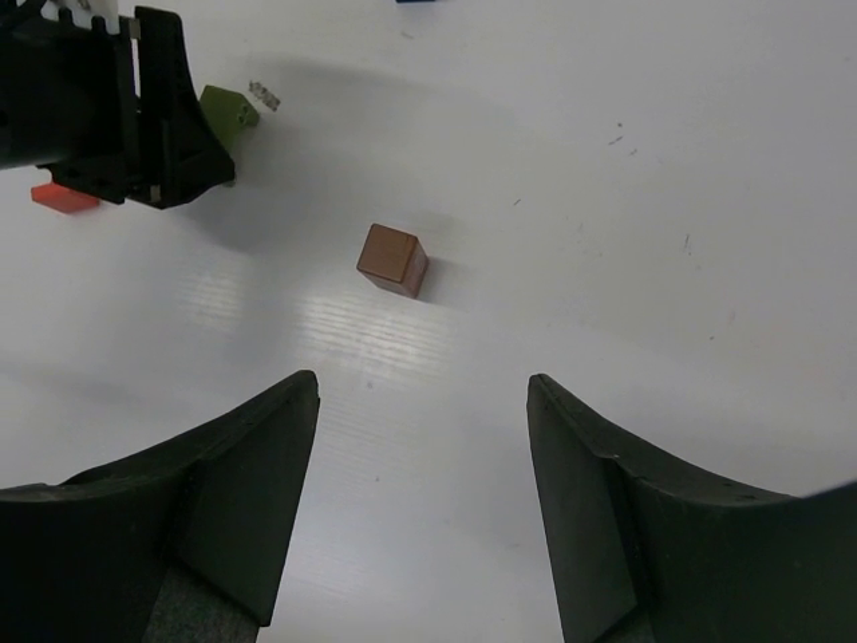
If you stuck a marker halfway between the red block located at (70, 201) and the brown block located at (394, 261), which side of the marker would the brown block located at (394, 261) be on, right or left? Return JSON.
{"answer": "right"}

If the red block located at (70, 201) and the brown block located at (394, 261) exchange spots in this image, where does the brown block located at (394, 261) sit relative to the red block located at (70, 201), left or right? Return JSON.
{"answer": "left"}

